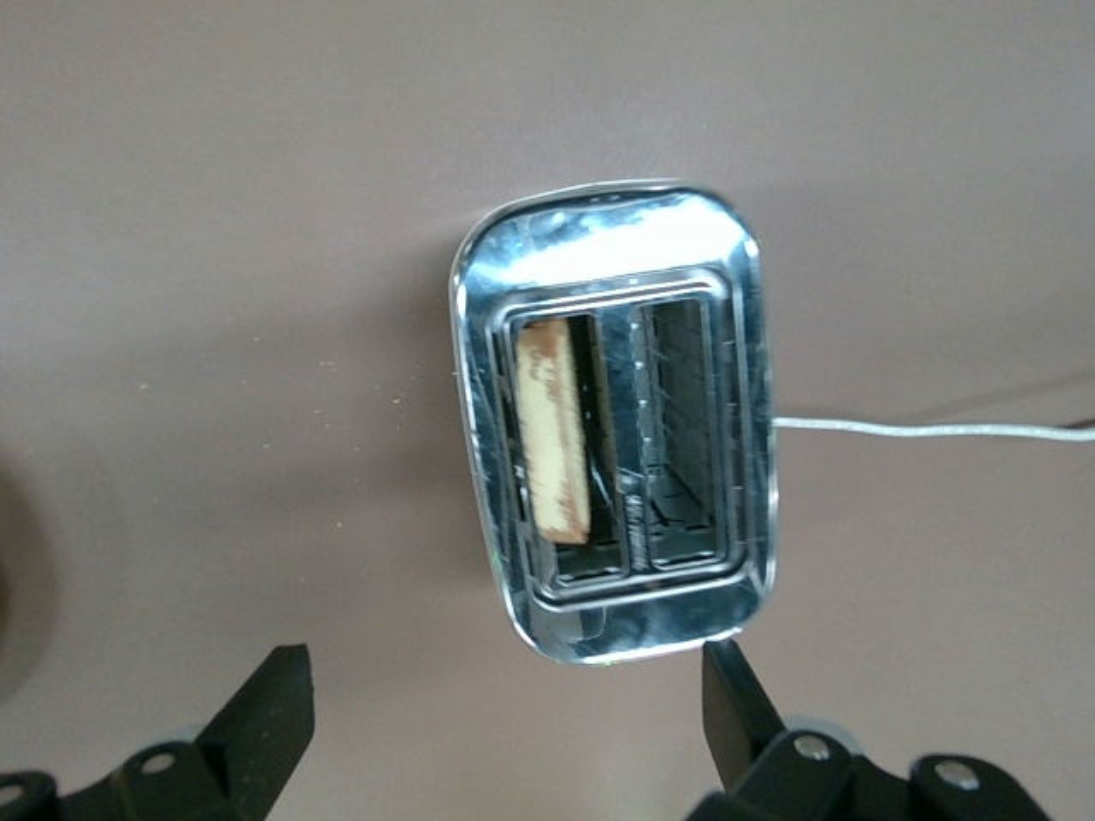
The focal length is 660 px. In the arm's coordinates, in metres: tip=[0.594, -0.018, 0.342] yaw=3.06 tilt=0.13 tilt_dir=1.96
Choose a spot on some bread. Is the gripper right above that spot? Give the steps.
Bread: pixel (551, 428)
Where the gripper would land: (505, 460)
Offset right in the image ≈ 0.023 m
Offset up in the image ≈ 0.015 m
Image right, in the arm's axes = (cos(yaw), sin(yaw)) = (cos(3.06), sin(3.06)) = (-0.997, 0.082)
Image up, in the arm's axes = (-sin(yaw), cos(yaw)) = (-0.082, -0.997)
Move = offset right · image right + offset up · image up = 0.023 · (-0.997, 0.082) + 0.015 · (-0.082, -0.997) = (-0.024, -0.013) m
New position = tip + move = (0.594, -0.018) + (-0.024, -0.013) = (0.570, -0.031) m
Length of the move = √((-0.024)² + (-0.013)²) = 0.027 m
Lined up (within 0.02 m)? 0.027 ≥ 0.02, so no
